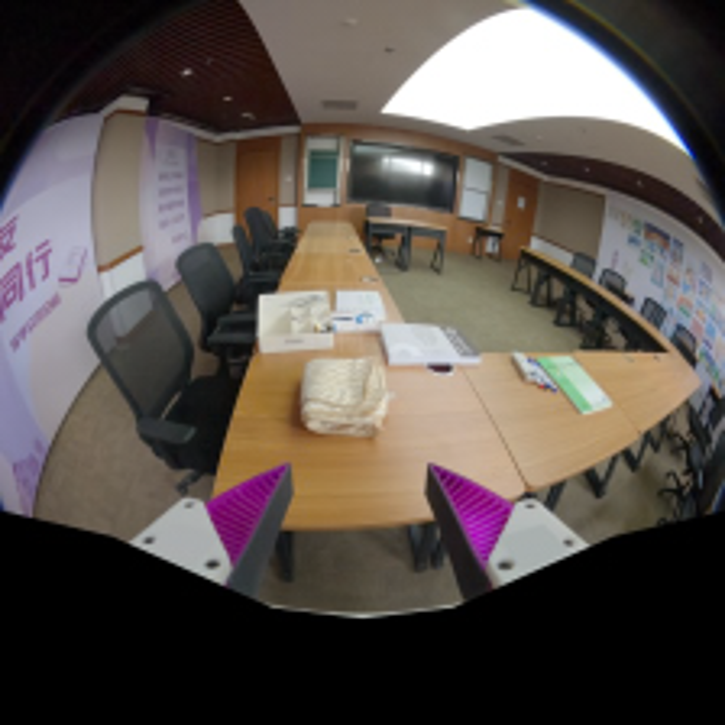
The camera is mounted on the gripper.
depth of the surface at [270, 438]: 52.9 centimeters
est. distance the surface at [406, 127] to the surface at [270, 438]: 592.7 centimeters
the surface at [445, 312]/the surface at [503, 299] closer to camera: the surface at [445, 312]
